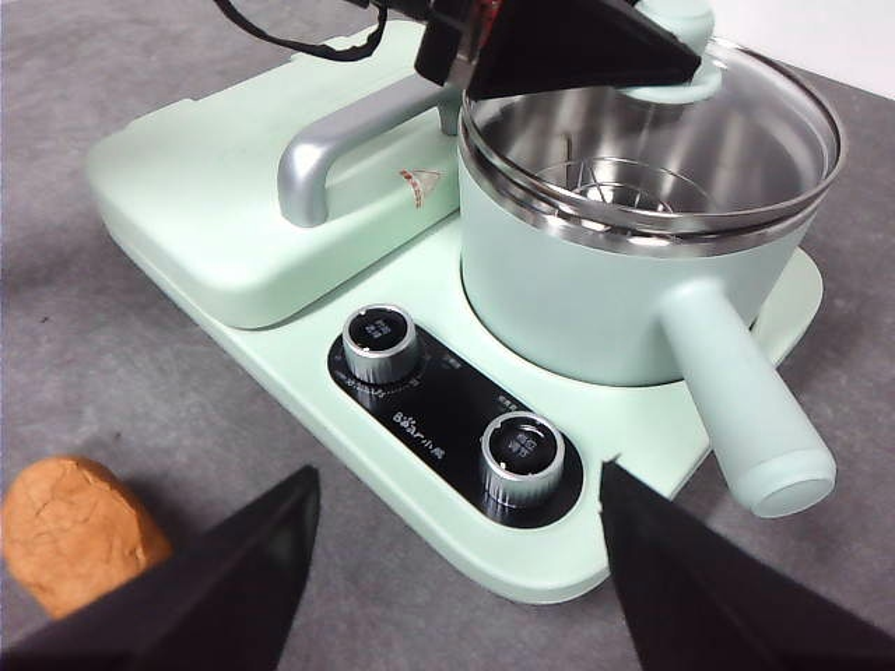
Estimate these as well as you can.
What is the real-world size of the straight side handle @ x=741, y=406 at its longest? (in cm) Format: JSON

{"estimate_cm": 8.7}

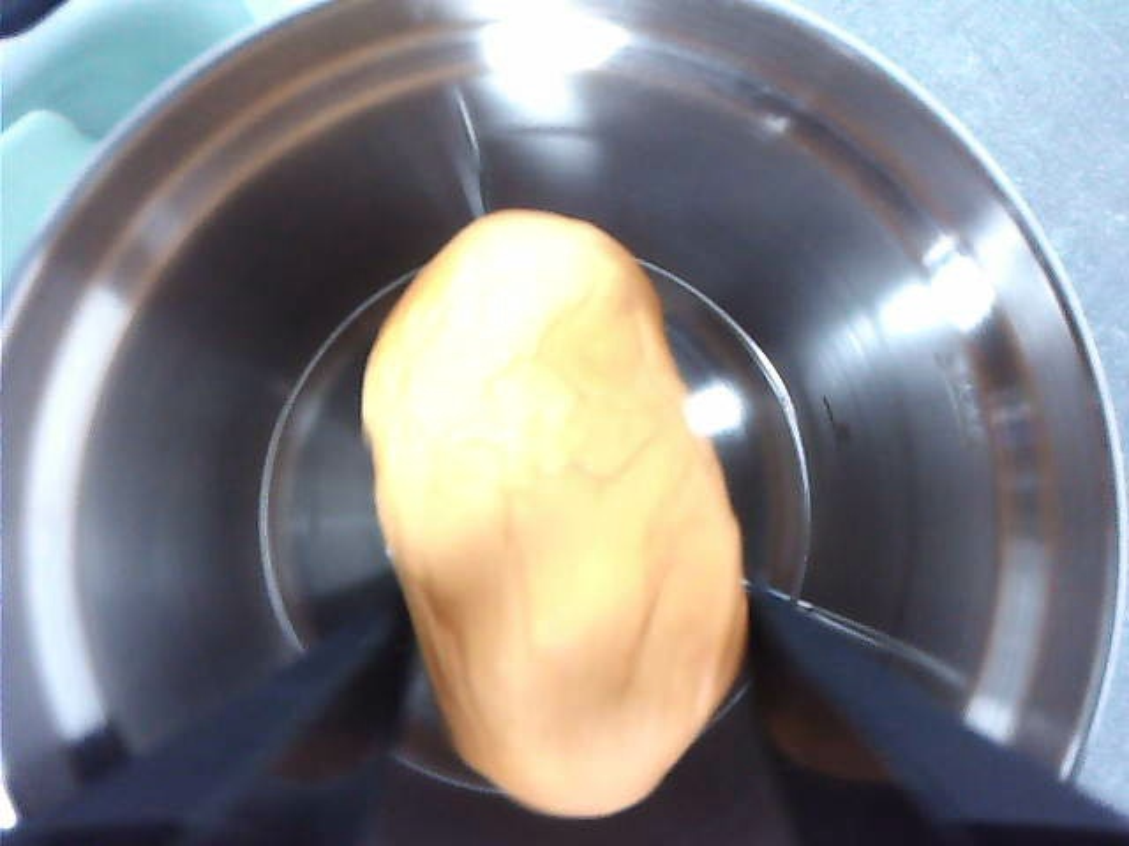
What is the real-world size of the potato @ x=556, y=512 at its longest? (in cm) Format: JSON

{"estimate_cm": 7.4}

